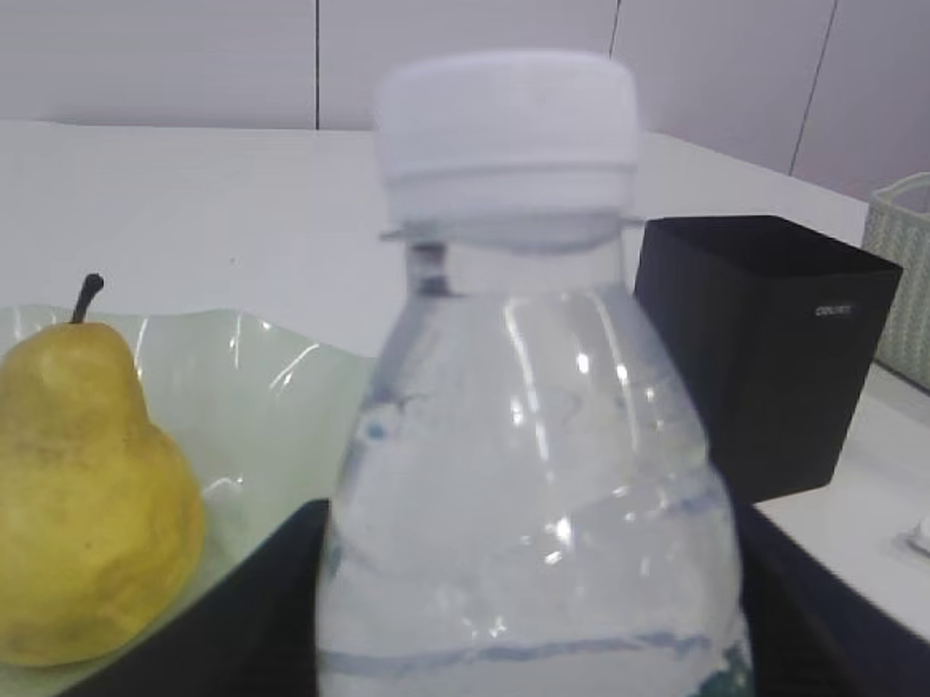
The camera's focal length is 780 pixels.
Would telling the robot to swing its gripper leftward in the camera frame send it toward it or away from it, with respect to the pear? toward it
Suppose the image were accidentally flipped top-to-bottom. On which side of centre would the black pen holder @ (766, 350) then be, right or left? right
